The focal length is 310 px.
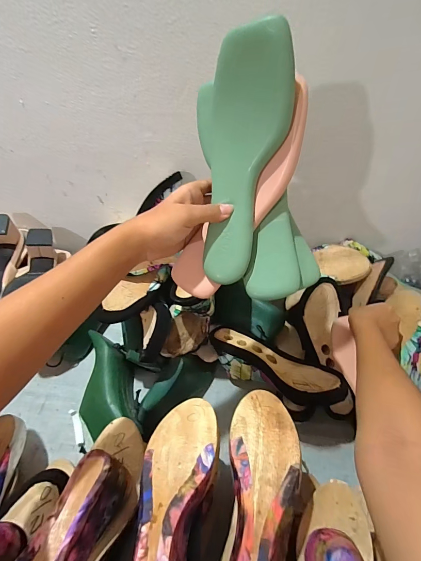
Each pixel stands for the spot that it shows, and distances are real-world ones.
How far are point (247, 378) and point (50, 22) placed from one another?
2.017ft

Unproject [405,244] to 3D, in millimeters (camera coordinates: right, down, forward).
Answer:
(422, -79, 674)

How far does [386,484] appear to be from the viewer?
0.250m

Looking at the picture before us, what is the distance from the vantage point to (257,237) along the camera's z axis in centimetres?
33.4

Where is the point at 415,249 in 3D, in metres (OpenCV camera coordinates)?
(0.431, -0.065, 0.654)

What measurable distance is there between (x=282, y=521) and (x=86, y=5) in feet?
2.101

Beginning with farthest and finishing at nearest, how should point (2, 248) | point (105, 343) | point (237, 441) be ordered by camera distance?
point (2, 248), point (105, 343), point (237, 441)

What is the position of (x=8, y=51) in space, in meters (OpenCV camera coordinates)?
(-0.287, -0.325, 0.441)

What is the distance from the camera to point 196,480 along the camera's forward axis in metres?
0.322

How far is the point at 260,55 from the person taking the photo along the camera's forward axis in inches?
10.25

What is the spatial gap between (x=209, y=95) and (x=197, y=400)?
347 millimetres

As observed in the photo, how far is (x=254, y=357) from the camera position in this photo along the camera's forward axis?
0.540 m

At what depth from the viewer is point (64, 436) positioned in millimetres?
547

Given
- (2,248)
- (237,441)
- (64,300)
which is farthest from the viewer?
(2,248)

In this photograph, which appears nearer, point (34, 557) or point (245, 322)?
point (34, 557)

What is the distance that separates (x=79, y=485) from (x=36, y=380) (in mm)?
362

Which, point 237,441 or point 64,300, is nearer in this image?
point 64,300

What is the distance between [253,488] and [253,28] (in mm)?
418

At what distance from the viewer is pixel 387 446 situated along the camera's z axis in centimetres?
27.2

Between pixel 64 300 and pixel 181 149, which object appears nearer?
pixel 64 300

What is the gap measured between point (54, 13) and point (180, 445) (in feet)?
1.858

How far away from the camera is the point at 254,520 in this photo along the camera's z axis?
0.295m

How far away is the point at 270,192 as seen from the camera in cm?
31.8
